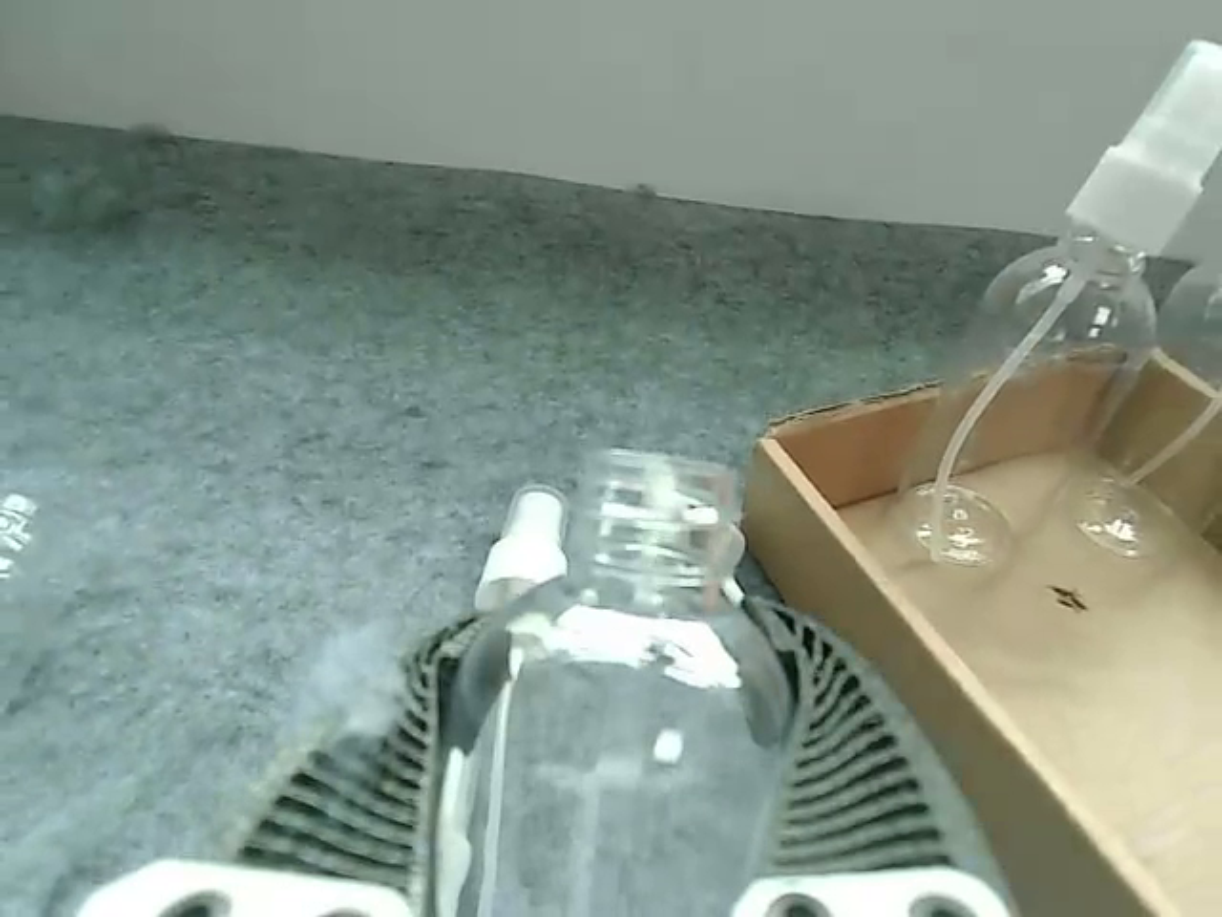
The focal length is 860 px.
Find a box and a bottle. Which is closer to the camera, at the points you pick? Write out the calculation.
Box: at (1058, 673), depth ≈ 23.7 cm
Bottle: at (1072, 304), depth ≈ 21.0 cm
Depths: 21.0 < 23.7
Closer to the camera: bottle
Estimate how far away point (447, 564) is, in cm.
24.8
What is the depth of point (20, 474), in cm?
25.9
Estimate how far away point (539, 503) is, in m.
0.250
